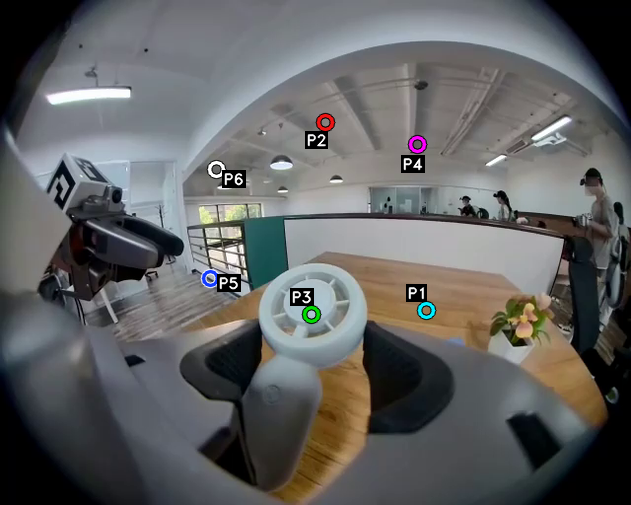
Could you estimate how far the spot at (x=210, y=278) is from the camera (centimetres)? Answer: 227 centimeters
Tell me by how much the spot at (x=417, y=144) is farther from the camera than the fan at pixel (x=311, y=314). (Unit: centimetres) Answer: 404 centimeters
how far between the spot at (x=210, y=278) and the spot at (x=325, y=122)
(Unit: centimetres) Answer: 496 centimeters
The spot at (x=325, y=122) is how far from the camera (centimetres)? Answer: 362 centimeters
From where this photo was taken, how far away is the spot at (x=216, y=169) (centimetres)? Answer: 500 centimeters
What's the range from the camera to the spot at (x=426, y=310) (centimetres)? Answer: 34 centimeters
